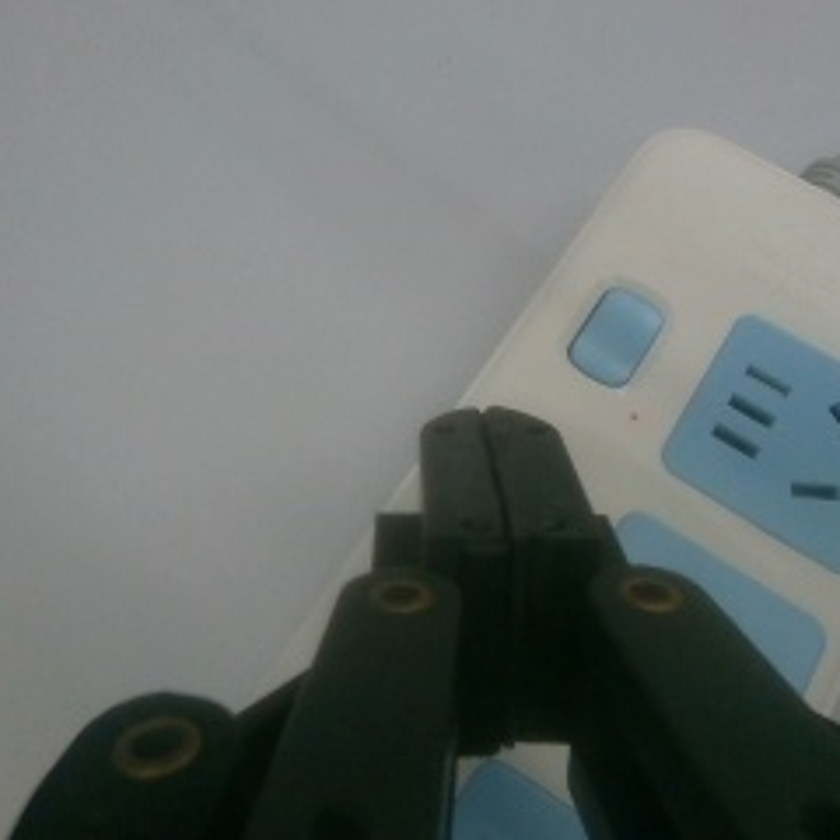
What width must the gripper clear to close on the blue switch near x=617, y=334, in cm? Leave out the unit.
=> 1.1
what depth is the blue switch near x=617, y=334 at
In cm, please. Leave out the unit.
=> 13.0
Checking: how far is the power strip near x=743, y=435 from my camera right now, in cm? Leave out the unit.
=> 12.3
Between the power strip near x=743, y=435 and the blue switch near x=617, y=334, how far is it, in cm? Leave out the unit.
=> 2.6
